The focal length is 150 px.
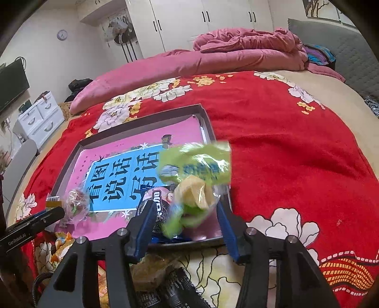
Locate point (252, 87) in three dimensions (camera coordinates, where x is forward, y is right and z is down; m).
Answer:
(0.298, 0.161, -0.192)

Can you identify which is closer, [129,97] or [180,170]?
[180,170]

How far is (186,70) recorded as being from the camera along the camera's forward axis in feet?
1.663

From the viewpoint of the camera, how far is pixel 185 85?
0.386m

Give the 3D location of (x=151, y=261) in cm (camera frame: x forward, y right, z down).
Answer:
(9.8, -3.0, 7.9)

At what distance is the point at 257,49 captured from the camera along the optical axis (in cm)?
48.0

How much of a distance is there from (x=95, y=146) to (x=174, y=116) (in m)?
0.201

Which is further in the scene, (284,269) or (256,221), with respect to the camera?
(256,221)

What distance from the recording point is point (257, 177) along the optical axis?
0.160 metres

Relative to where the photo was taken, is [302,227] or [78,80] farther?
[78,80]

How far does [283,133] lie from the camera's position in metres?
0.183

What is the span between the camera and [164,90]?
0.407 metres

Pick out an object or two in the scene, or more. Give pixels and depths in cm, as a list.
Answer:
- blurred green snack bag (196, 171): 12.2 cm
- tray (208, 123): 20.9 cm

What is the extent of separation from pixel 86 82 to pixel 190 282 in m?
2.498

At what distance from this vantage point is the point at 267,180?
15.5 cm

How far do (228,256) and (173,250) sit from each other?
5.2 centimetres

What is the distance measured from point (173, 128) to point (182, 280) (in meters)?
0.234

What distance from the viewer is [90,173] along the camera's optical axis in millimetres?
239
